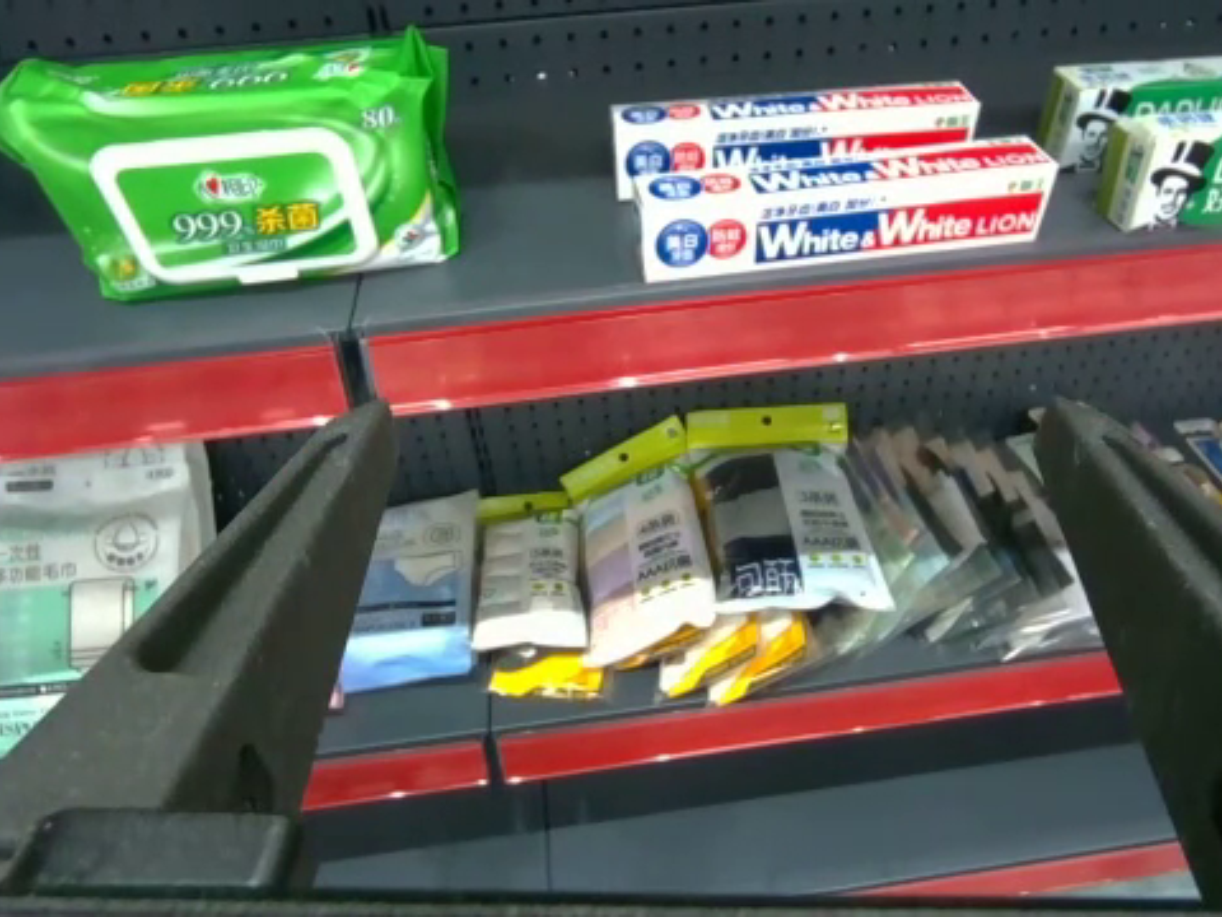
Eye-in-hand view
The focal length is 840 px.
(1) Give your best guess for how wide the green wipes at pixel (217,166) is.
Solution: 11.3 centimeters
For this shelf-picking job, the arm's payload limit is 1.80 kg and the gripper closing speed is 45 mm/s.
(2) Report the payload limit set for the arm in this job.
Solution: The arm's payload limit is 1.80 kg.
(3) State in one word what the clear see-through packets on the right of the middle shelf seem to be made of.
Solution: Plastic
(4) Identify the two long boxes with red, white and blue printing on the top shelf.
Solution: They are boxes of White & White Lion toothpaste.
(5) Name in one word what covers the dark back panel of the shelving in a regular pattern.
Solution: Holes
(6) What's the physical length of the green wipes at pixel (217,166)?
Solution: 18.5 centimeters
